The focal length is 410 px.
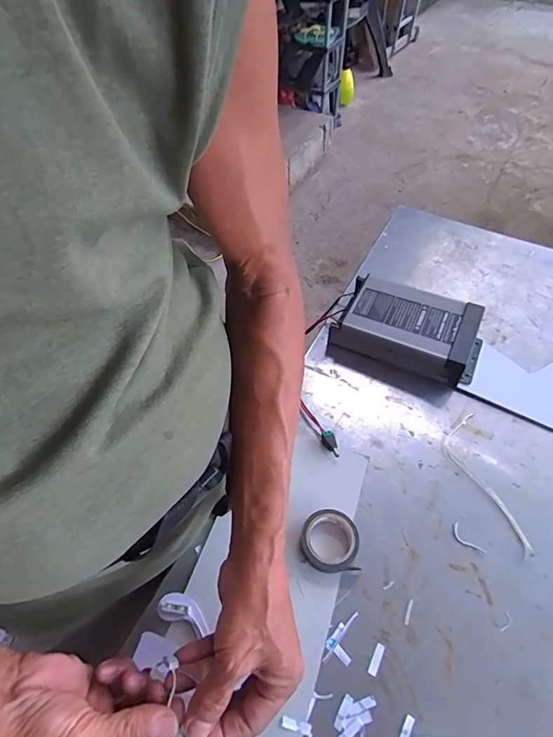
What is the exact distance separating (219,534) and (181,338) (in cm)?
24.1

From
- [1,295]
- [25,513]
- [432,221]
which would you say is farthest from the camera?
[432,221]

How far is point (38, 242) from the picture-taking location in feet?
0.545

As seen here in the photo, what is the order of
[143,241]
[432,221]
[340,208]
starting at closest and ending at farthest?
[143,241]
[432,221]
[340,208]

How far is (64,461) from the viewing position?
21.2 centimetres

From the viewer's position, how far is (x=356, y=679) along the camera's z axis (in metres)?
0.361

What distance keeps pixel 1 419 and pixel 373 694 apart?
37.2 centimetres

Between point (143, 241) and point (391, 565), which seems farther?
point (391, 565)

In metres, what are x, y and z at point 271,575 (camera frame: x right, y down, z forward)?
(-0.004, 0.153, 0.302)

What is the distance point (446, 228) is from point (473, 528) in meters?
0.523

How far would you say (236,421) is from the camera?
34.9 cm

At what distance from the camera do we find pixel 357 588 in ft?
1.319

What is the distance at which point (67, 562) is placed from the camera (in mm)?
245

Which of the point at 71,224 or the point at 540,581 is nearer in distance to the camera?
the point at 71,224

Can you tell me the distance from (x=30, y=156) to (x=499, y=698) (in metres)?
0.505

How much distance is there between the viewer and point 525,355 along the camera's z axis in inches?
22.18

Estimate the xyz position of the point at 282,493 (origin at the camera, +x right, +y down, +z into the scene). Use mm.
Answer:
(5, 99, 324)

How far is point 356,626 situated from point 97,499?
11.13 inches

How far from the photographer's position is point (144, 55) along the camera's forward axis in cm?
16.7

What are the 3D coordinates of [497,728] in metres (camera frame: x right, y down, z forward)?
(0.185, 0.301, 0.342)

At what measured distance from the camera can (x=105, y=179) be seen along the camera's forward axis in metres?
0.176

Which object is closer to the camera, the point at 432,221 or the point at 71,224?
the point at 71,224

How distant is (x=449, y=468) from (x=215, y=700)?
0.329 meters
